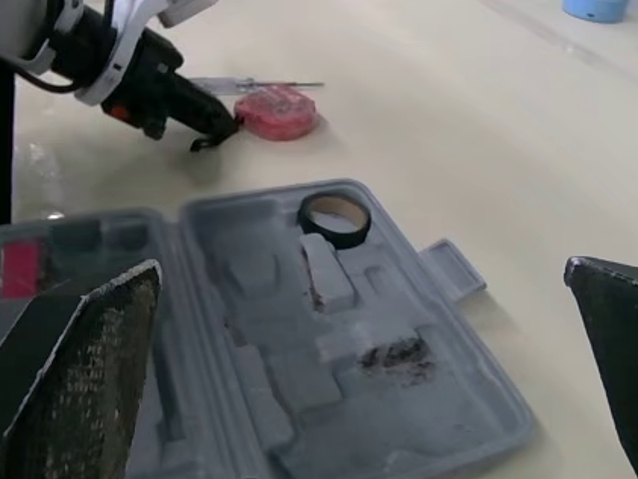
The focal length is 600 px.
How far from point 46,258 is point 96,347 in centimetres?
27.3

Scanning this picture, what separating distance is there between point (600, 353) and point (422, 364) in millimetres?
191

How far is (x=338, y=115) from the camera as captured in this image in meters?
0.490

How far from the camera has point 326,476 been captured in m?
0.232

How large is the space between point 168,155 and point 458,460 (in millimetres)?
290

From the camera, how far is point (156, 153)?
0.425 m

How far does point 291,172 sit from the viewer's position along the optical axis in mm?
418

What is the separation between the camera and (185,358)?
0.265m

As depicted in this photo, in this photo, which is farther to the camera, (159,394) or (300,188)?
(300,188)

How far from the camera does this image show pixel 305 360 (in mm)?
276

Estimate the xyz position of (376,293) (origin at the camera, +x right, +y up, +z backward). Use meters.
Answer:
(0.030, -0.028, -0.311)

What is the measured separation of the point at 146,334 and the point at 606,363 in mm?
72

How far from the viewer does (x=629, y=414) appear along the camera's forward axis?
0.275 ft

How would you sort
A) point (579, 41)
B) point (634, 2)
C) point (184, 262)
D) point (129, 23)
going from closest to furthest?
1. point (184, 262)
2. point (129, 23)
3. point (579, 41)
4. point (634, 2)

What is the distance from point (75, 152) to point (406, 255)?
0.825 feet

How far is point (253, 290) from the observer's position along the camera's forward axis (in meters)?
0.311

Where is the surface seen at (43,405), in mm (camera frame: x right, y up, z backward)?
(-29, -17, -60)

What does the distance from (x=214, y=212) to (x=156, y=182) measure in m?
0.070

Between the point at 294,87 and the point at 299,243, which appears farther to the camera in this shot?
the point at 294,87

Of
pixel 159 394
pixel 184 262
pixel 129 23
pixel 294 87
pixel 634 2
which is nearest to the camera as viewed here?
pixel 159 394

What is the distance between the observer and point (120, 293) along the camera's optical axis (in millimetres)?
82

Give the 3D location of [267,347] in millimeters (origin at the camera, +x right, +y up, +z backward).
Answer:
(-25, -51, -281)

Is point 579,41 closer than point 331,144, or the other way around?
point 331,144
